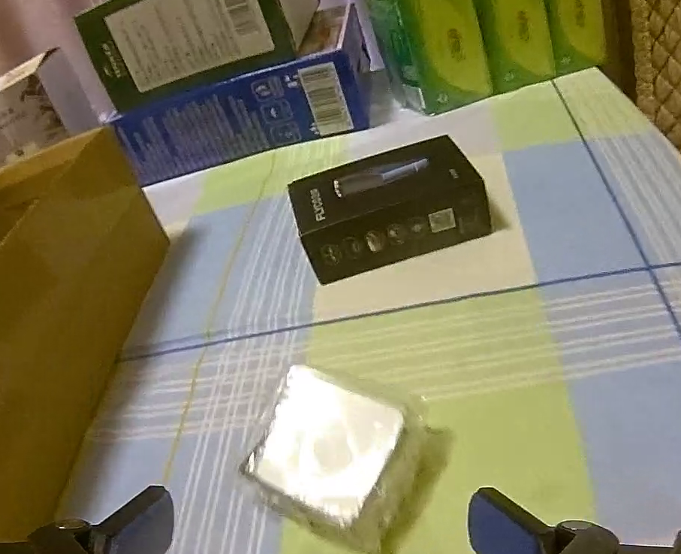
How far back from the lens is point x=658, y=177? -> approx. 0.388 meters
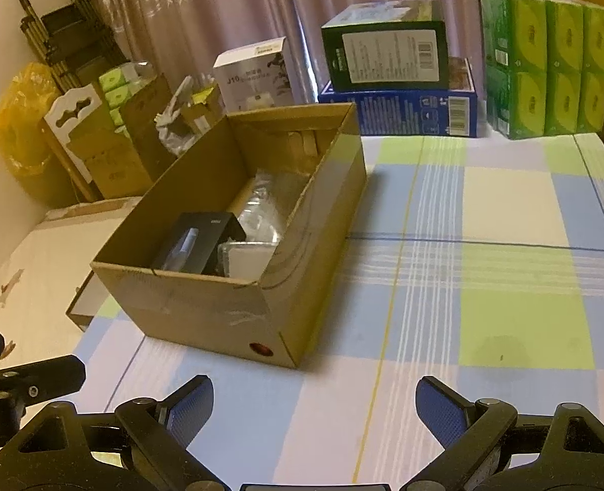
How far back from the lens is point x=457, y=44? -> approx. 1.313 meters
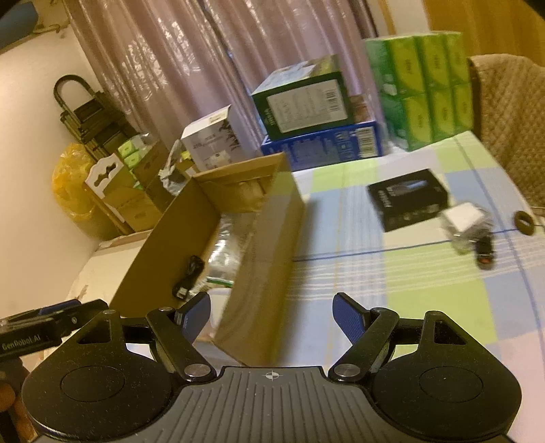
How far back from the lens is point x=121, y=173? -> approx. 1.313 meters
